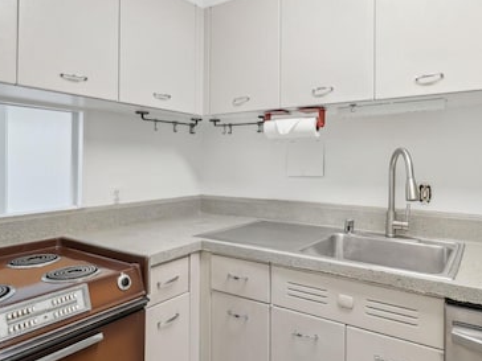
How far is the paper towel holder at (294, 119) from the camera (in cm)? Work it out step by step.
Edge pixels: (262, 122), (325, 119)
Real size: about 31.7 cm
Size in the image = sqrt((325 - 262)^2 + (122 - 119)^2) = 63 px
Focal length: about 340 px
Depth = focal length * real size / size in the image = 340 * 31.7 / 63 = 171.1 cm
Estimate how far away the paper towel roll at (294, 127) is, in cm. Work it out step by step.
Edge pixels: (262, 129), (317, 126)
Real size: about 27.4 cm
Size in the image = sqrt((317 - 262)^2 + (129 - 126)^2) = 55 px
Depth = focal length * real size / size in the image = 340 * 27.4 / 55 = 169.4 cm
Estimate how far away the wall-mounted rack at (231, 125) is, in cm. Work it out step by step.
Edge pixels: (211, 123), (264, 120)
Real size: about 36.7 cm
Size in the image = sqrt((264 - 211)^2 + (123 - 120)^2) = 53 px
Depth = focal length * real size / size in the image = 340 * 36.7 / 53 = 235.4 cm
